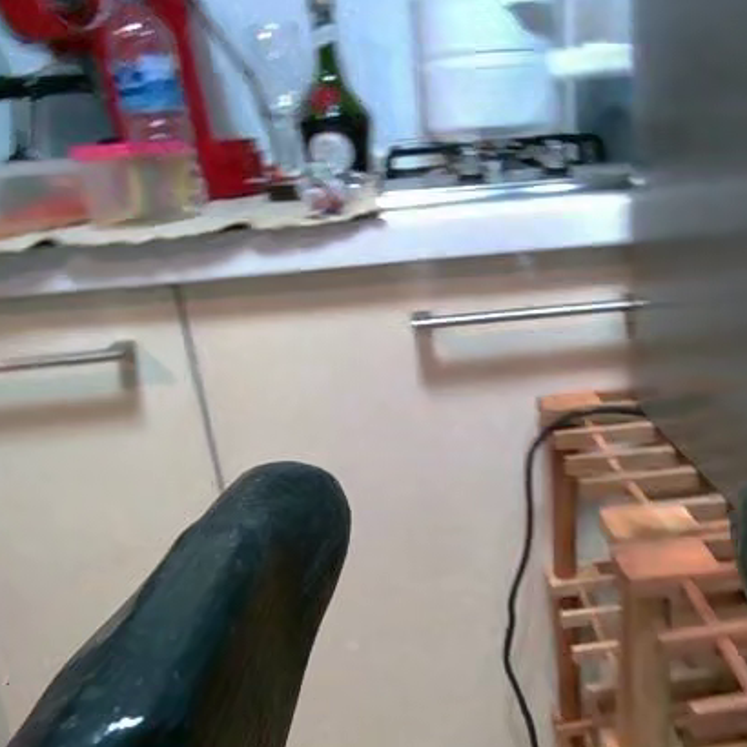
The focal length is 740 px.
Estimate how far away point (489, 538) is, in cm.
72.3
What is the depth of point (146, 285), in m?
0.60
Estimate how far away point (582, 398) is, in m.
0.66
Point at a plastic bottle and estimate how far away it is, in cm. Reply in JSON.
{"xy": [141, 48], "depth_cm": 72.4}
